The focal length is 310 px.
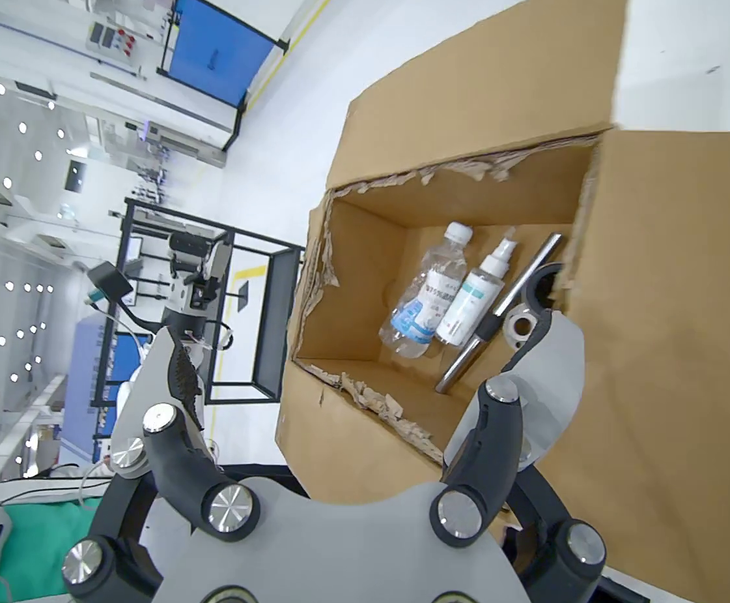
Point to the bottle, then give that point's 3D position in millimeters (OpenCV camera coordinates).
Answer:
(429, 295), at (75, -7, 389)

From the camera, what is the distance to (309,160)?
7.932 ft

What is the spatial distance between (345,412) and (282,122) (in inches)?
130.53

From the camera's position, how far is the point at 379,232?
0.463 meters

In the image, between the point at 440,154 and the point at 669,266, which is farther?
the point at 440,154

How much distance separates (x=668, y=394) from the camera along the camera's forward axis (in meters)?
0.146

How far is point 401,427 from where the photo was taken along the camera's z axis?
278mm

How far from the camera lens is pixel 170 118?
3.736m

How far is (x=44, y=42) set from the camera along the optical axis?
268.8cm

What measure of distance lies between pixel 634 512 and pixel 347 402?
0.761 feet

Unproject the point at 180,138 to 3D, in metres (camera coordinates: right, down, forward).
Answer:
(-2.510, -2.183, 4.036)

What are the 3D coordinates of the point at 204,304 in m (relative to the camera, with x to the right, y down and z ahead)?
(-0.222, 0.005, 0.421)

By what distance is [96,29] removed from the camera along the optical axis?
9.464 feet

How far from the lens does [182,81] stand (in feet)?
12.140

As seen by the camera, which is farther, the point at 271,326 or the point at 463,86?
the point at 271,326

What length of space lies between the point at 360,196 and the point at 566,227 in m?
0.232

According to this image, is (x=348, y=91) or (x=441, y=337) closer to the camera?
(x=441, y=337)

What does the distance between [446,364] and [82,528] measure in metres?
0.729
